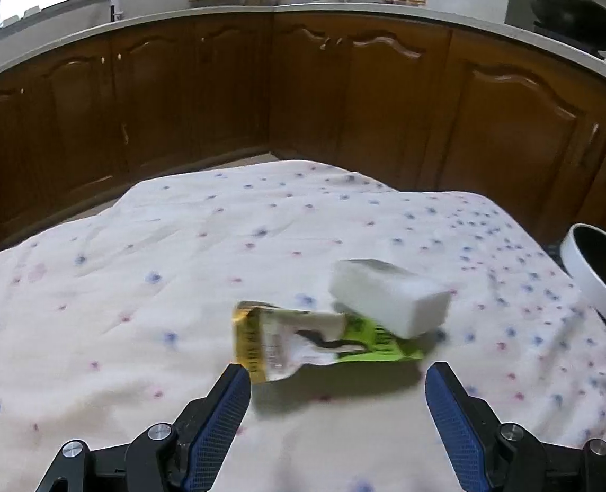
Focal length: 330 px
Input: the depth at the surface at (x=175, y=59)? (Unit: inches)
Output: 44.7
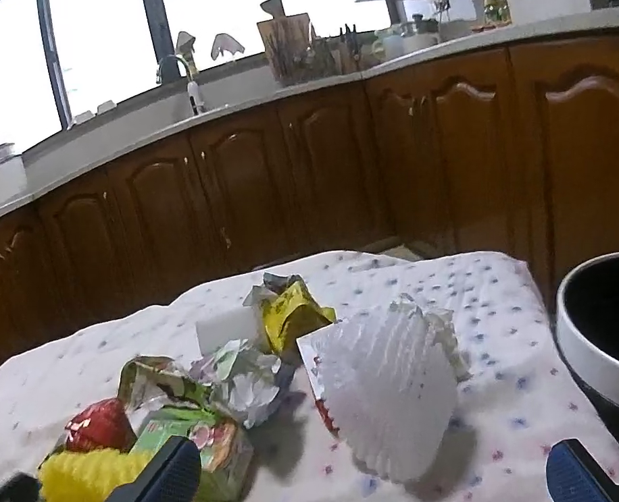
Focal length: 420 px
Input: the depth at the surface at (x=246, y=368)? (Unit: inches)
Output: 10.4
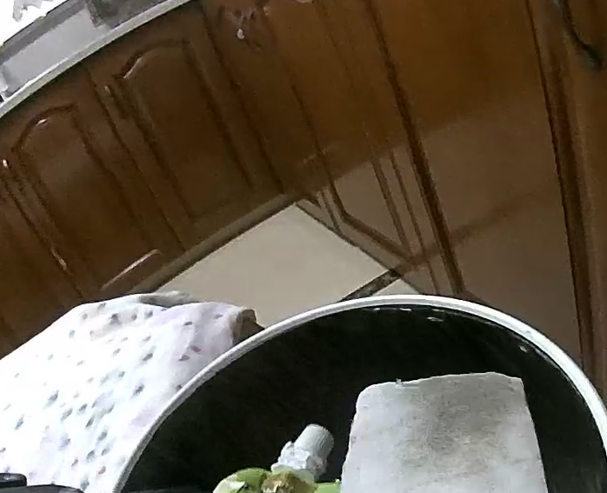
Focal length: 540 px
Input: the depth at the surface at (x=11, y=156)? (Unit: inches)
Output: 55.3
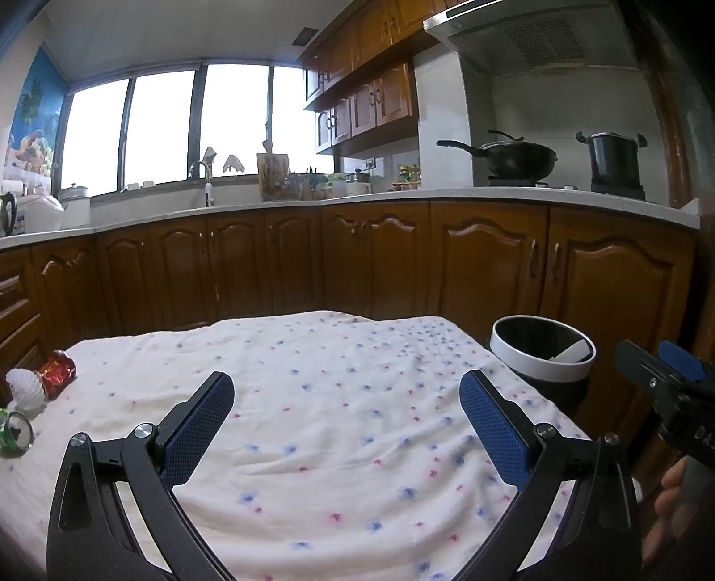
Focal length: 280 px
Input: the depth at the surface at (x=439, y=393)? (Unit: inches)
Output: 12.3
